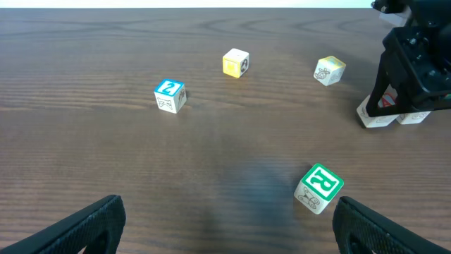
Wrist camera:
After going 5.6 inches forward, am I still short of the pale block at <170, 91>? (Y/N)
Y
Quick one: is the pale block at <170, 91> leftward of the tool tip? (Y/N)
Y
